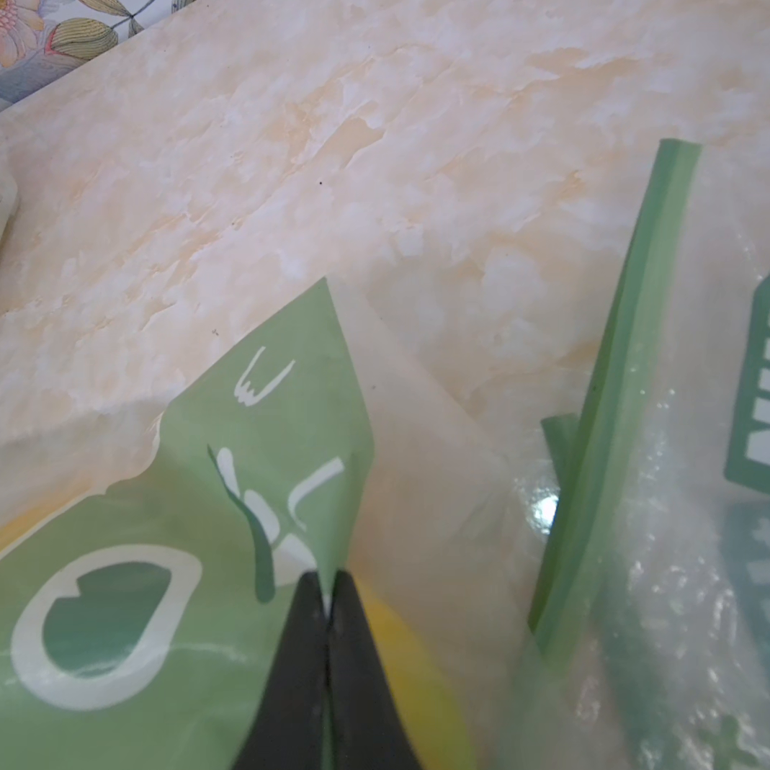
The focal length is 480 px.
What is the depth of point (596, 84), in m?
0.228
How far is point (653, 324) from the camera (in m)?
0.154
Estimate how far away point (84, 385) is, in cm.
28.8
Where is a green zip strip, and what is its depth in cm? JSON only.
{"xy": [631, 361], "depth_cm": 15.4}
